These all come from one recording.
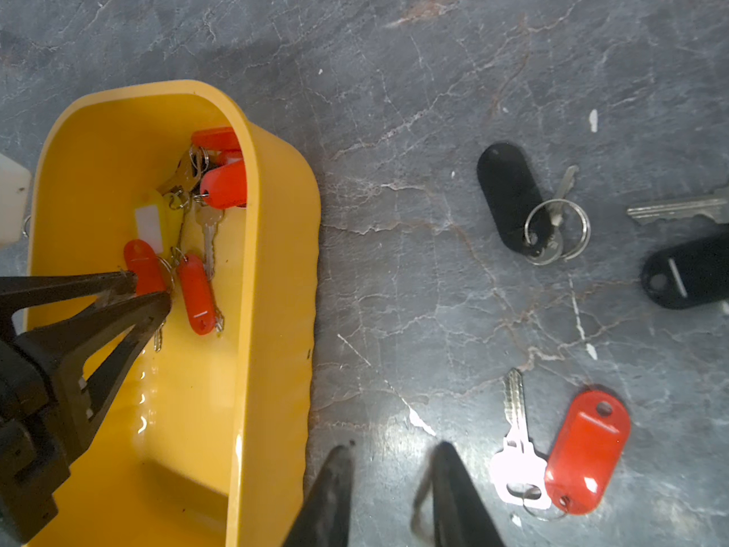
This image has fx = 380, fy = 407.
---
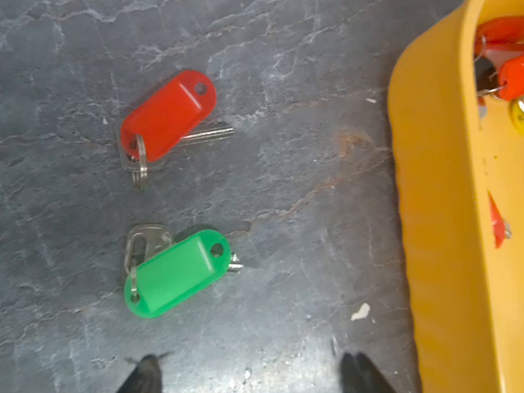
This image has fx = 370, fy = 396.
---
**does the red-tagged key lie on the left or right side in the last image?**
left

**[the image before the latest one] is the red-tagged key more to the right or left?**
right

